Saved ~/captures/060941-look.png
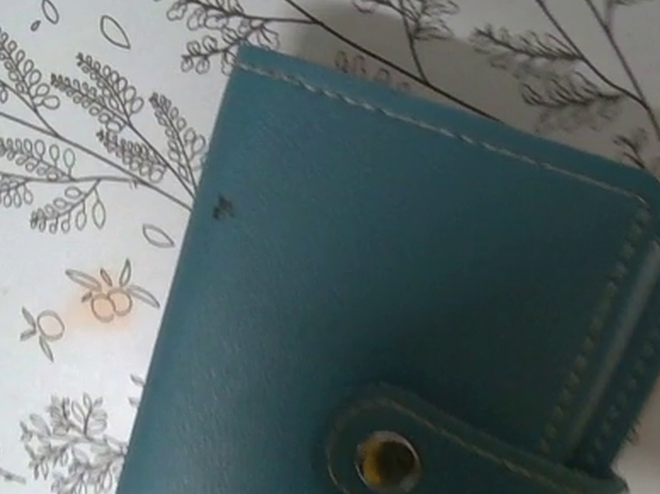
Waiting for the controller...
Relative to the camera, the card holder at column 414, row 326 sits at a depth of 9.9 centimetres.
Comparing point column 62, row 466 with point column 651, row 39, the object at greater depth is point column 62, row 466.
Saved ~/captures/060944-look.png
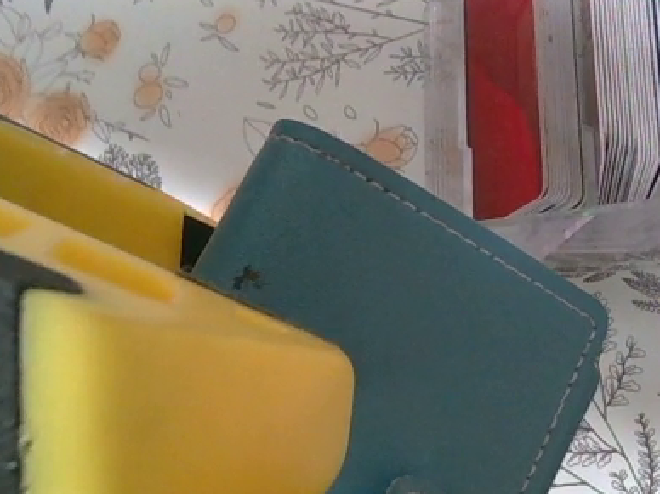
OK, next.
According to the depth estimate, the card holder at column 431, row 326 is 10.1 centimetres from the camera.
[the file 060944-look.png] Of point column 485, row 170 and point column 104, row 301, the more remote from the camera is point column 485, row 170.
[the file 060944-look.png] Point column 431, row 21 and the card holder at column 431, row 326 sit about 18.1 centimetres from each other.
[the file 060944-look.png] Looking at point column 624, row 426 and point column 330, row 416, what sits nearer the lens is point column 330, row 416.
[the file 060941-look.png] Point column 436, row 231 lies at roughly 9.7 centimetres from the camera.
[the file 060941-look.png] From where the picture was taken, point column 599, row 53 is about 10.5 centimetres away.
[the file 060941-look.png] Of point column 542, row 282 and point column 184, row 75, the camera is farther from point column 184, row 75.
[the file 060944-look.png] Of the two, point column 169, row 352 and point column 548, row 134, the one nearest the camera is point column 169, row 352.
